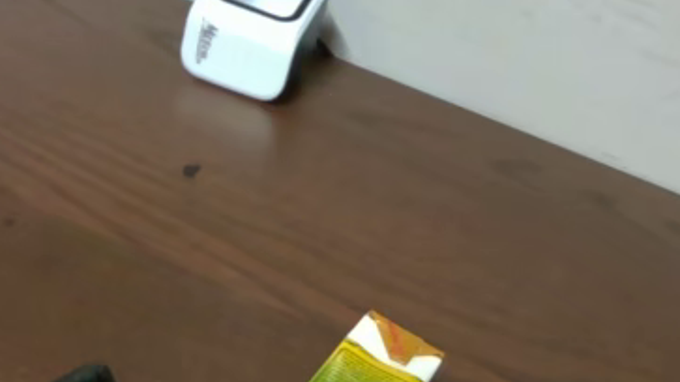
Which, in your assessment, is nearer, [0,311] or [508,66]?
[0,311]

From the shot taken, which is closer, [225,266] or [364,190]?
[225,266]

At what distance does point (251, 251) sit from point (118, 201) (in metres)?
0.08

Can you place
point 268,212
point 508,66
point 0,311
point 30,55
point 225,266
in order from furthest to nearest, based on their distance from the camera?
point 508,66 → point 30,55 → point 268,212 → point 225,266 → point 0,311

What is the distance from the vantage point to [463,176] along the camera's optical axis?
493mm

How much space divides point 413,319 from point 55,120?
26.4 cm

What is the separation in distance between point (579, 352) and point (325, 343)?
0.519 feet

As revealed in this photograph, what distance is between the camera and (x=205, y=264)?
342mm

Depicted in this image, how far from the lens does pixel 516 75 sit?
0.57 metres

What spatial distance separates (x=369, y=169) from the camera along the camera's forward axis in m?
0.47

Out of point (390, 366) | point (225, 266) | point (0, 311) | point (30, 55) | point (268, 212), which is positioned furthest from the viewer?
point (30, 55)

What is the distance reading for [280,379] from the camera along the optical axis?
0.957 ft

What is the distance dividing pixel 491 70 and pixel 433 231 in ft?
0.74

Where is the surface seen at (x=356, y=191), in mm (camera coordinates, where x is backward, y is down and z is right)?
(-436, 1, 13)

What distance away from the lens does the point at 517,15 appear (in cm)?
53.9

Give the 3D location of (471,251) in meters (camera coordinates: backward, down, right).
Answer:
(-0.410, 0.042, 0.091)

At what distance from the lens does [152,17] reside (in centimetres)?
58.5

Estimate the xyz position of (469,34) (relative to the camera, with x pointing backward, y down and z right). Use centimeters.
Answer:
(-56.3, -14.8, 12.3)

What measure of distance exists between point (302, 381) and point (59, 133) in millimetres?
232

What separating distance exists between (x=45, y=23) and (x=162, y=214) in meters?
0.25

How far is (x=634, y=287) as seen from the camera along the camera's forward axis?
424 mm

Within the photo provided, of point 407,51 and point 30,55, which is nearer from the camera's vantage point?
point 30,55

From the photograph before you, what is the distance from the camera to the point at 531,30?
54.2 centimetres
